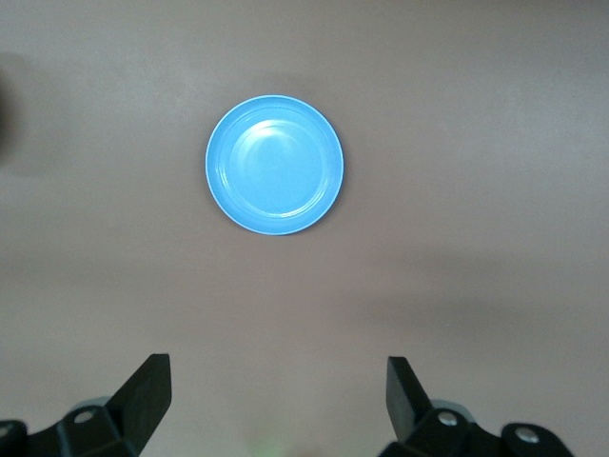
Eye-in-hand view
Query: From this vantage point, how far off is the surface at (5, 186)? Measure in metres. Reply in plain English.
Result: Seen from the camera, the surface at (5, 186) lies at a depth of 0.570 metres.
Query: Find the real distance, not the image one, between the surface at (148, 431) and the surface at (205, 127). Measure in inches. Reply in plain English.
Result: The segment joining the surface at (148, 431) and the surface at (205, 127) has a length of 19.0 inches.
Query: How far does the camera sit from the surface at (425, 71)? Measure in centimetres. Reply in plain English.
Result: From the lens, the surface at (425, 71) is about 52.5 centimetres away.
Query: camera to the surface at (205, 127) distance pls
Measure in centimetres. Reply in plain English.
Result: The surface at (205, 127) lies at roughly 54.6 centimetres from the camera.
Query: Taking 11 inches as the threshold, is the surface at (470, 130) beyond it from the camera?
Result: Yes
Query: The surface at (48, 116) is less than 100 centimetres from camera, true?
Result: Yes
